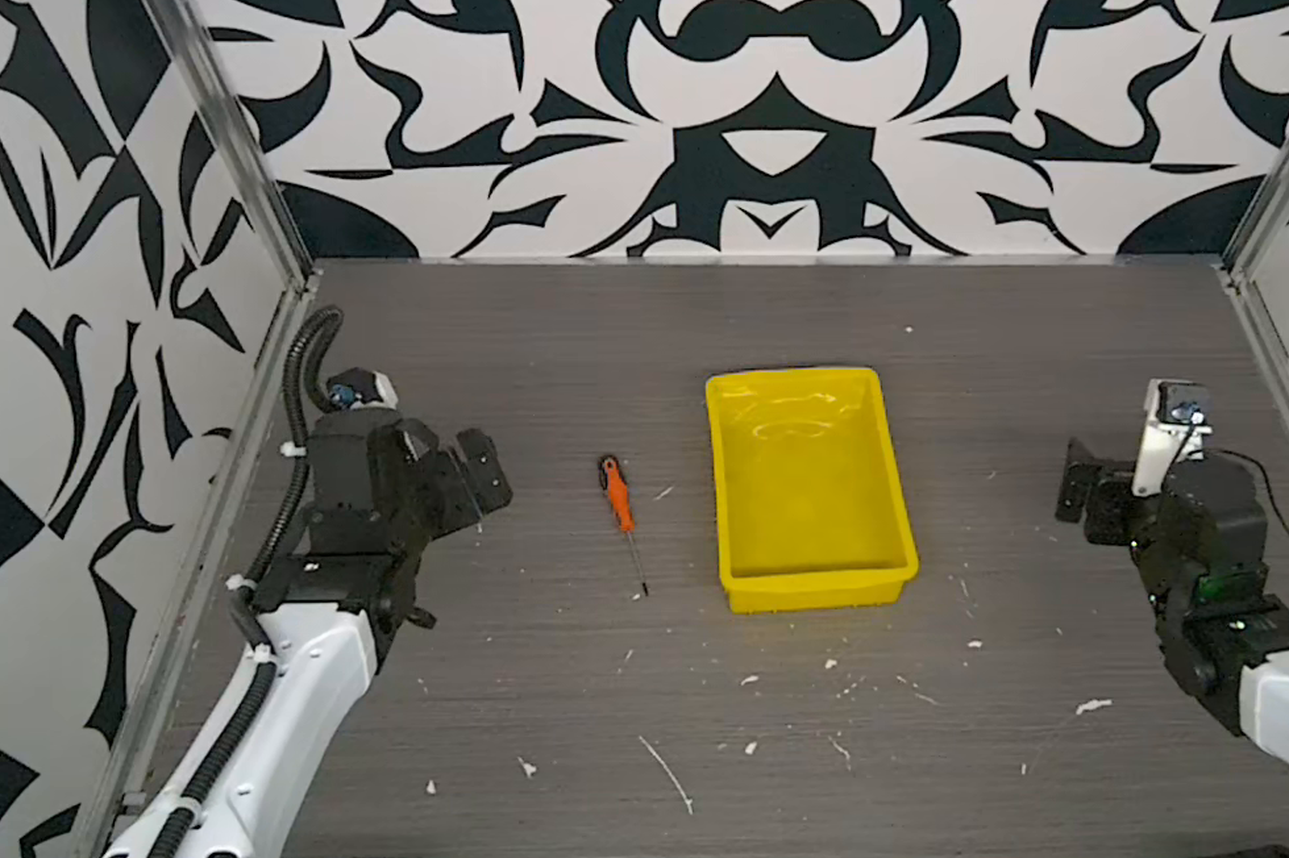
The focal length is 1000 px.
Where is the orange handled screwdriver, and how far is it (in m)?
(622, 504), 1.003 m
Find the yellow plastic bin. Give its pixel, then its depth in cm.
(811, 498), 102.5 cm
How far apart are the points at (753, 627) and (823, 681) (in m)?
0.08
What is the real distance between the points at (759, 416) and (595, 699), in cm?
34.2
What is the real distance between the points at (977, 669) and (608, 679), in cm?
33.8
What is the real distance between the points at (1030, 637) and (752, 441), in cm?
34.4
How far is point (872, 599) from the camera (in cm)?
93.7
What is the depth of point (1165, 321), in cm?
120.6
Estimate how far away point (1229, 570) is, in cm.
65.6
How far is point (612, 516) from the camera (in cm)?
99.4
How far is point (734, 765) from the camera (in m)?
0.86
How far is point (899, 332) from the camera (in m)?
1.17
